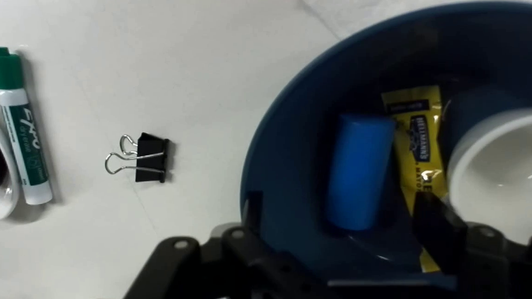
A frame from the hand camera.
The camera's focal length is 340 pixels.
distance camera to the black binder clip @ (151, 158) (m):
0.236
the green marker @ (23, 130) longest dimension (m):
0.120
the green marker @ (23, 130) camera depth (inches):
10.0
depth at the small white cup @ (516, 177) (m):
0.183
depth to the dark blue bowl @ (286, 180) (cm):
18.4
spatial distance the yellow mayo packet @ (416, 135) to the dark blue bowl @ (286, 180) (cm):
7.3
